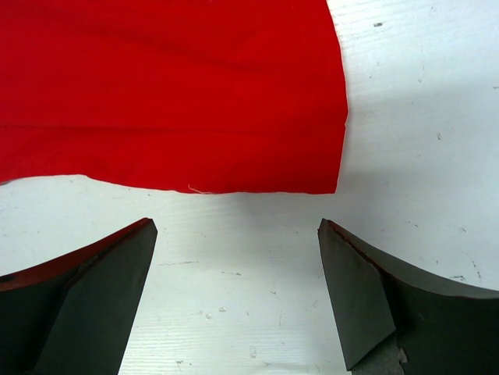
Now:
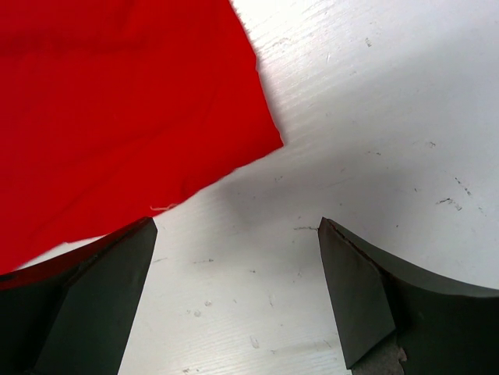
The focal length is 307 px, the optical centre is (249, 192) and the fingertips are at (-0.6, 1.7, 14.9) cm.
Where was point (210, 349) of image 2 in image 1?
[209, 349]
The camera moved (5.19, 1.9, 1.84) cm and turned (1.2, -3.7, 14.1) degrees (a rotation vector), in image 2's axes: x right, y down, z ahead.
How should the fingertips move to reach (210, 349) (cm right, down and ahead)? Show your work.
Match in image 1: (209, 349)
Lens distortion: small
With the camera's turn undone = (209, 349) rotated by (-1.2, 3.7, -14.1) degrees = (269, 359)
Disparity in x = 269 - 210 = 59 px
Pixels from centre = 269 - 249 = 20 px
Depth = (focal length * move right - pixels from centre * move ahead) / disparity = (307 * 5.19 - 20 * 1.84) / 59 = (1593.33 - 36.8) / 59 = 1556.53 / 59 = 26.4 cm
Right of the camera ~ -3.4 cm
Down from the camera ~ 13.7 cm
Offset = (right, down, depth) - fingertips = (-3.4, 13.7, 26.4) - (-0.6, 1.7, 14.9) = (-2.8, 12.0, 11.5) cm
Would closing now pinch that exact spot? no
